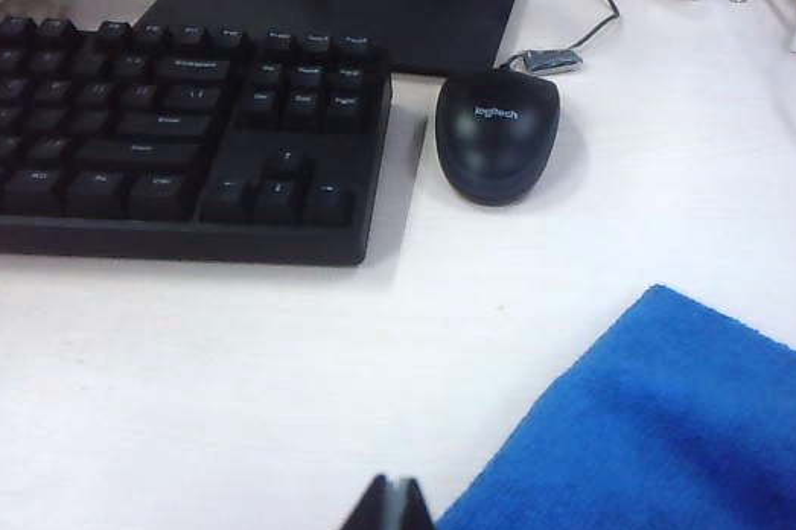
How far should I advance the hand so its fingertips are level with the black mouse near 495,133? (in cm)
23.1
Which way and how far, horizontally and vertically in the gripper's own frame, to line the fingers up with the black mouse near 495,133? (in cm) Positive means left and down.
[-2.2, 4.4]
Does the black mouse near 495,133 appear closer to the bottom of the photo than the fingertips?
no
